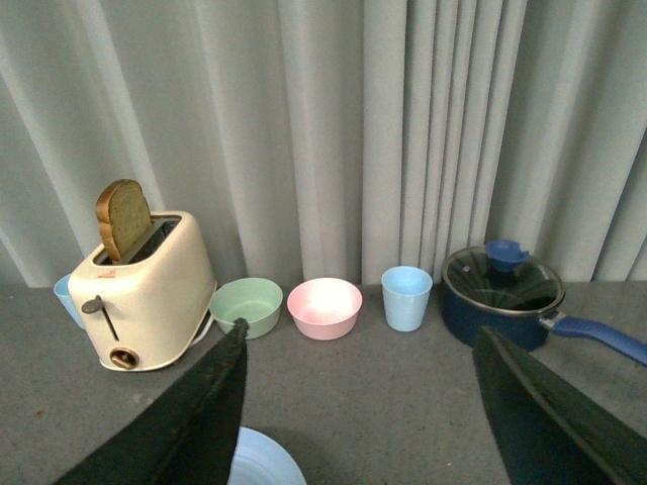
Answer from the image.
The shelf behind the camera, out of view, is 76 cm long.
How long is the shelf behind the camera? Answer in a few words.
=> 76 cm
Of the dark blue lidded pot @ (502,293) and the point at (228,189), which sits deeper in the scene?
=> point at (228,189)
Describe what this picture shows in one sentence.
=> A gripper's two dark fingers reach over a grey surface holding a cream toaster with a slice of bread, green and pink bowls, light blue cups, a light blue plate and a dark blue lidded pot, with pale curtains behind.
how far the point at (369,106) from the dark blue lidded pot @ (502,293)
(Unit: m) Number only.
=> 0.320
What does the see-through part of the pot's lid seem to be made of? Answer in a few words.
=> Clear glass, it seems
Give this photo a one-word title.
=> Kitchenware
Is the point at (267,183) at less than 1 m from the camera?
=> Yes.
